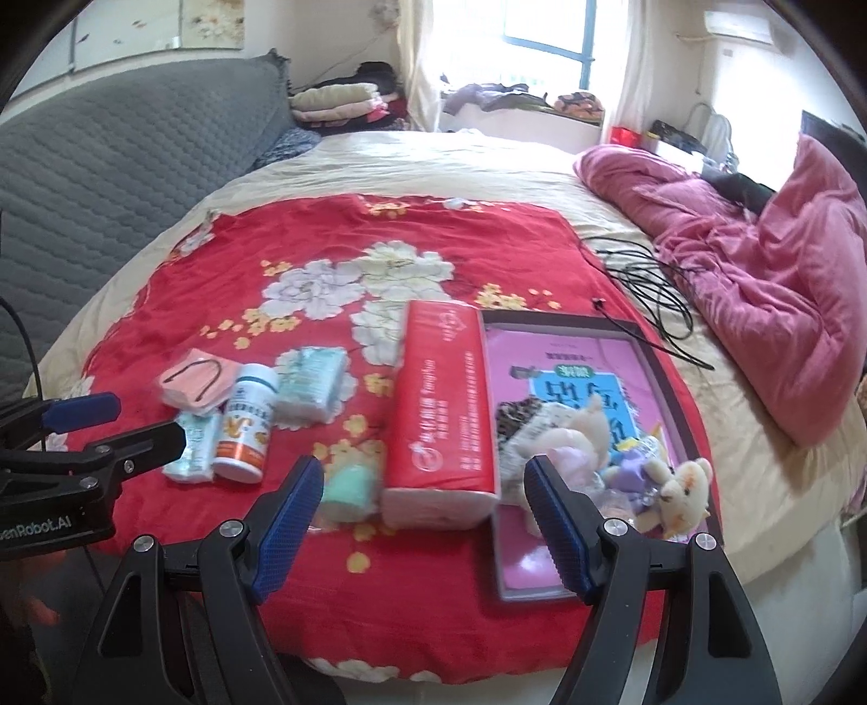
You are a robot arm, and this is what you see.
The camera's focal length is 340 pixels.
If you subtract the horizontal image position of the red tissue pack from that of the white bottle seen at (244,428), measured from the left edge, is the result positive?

no

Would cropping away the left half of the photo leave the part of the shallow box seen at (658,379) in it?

yes

